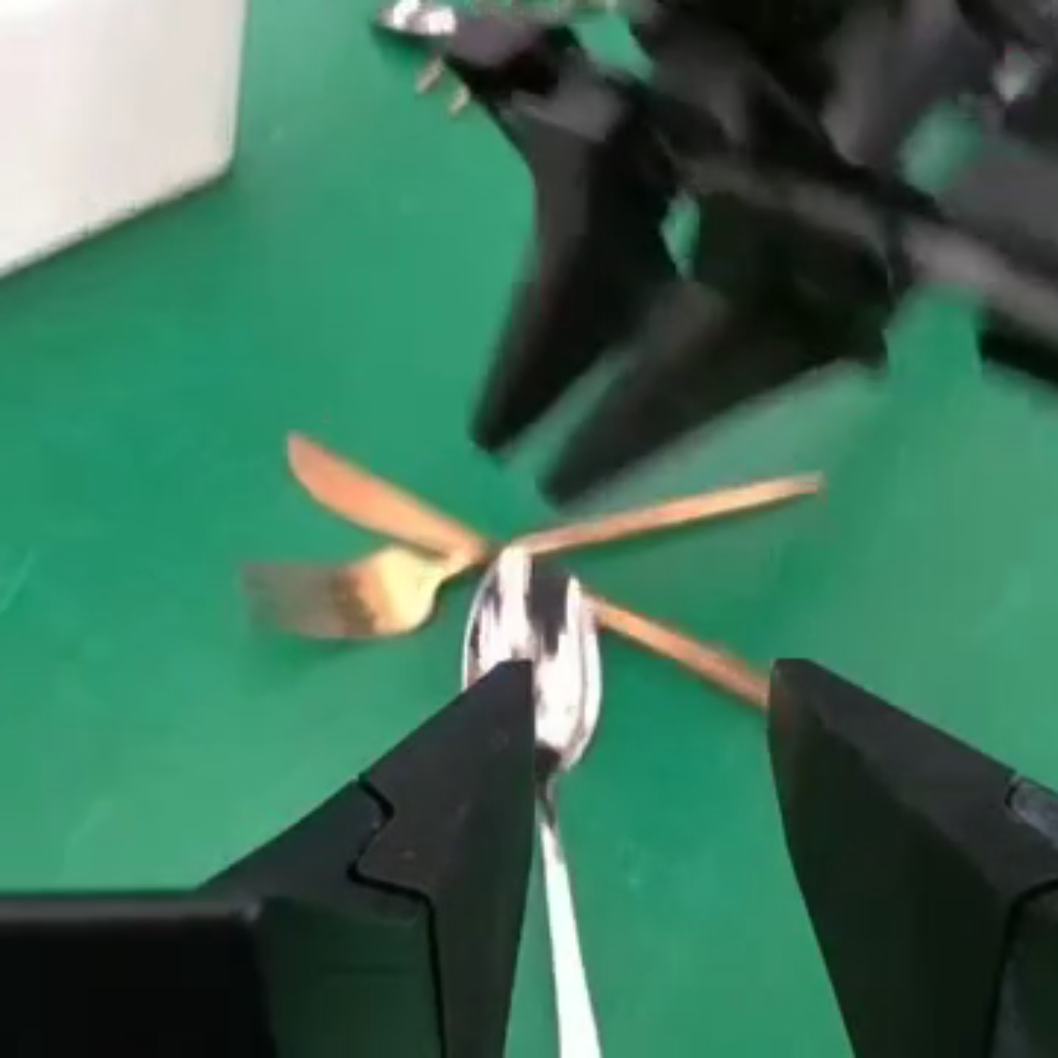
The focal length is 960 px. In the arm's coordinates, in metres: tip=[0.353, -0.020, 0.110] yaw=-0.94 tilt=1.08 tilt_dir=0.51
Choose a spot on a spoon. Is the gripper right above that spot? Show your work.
Spoon: at (530, 621)
Where the gripper would land: (494, 997)
Error right in the image ≈ 0.004 m
Error up in the image ≈ 0.090 m
Image right, in the arm's axes = (cos(yaw), sin(yaw)) = (cos(-0.94), sin(-0.94)) = (0.590, -0.808)
Image up, in the arm's axes = (-sin(yaw), cos(yaw)) = (0.808, 0.590)
Move = error right * image right + error up * image up = 0.004 * (0.590, -0.808) + 0.090 * (0.808, 0.590) = (0.075, 0.050) m
Goal = tip + move = (0.353, -0.020) + (0.075, 0.050) = (0.428, 0.030) m
Length of the move = sqrt(0.075^2 + 0.050^2) = 0.090 m
Lined up (within 0.02 m)? 0.090 >= 0.02, so no
